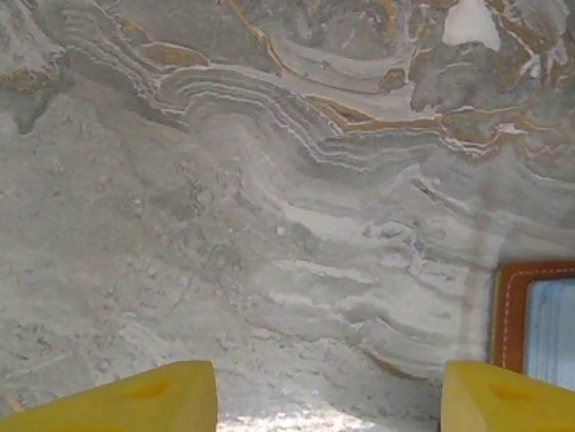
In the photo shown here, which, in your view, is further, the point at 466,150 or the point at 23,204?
the point at 466,150

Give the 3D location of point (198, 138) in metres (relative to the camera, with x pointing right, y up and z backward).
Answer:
(-0.024, 0.022, -0.167)

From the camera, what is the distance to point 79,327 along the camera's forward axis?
0.543 feet

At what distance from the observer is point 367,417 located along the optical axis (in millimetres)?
196

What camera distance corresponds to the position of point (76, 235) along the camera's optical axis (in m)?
0.161

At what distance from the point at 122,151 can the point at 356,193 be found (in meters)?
0.069

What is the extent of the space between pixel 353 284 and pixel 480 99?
72mm

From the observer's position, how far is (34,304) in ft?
0.528

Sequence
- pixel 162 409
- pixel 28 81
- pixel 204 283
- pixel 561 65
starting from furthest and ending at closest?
pixel 561 65 → pixel 204 283 → pixel 28 81 → pixel 162 409

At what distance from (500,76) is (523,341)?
0.089 metres

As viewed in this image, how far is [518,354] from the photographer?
0.667 ft

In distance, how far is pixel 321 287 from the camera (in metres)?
0.184

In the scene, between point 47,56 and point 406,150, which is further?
point 406,150

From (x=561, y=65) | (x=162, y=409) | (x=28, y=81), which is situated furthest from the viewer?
(x=561, y=65)

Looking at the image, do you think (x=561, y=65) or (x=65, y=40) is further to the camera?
(x=561, y=65)

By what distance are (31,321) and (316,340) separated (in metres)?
0.079

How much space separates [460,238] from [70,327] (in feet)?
0.394

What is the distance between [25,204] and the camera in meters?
0.157

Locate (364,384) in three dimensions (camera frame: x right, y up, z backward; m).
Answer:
(0.024, -0.053, -0.194)

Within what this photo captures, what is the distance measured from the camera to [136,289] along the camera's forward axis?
0.552 ft

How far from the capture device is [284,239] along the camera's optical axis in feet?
0.586

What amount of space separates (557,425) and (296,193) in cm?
11.6

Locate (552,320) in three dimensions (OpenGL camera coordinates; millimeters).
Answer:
(89, -35, -201)
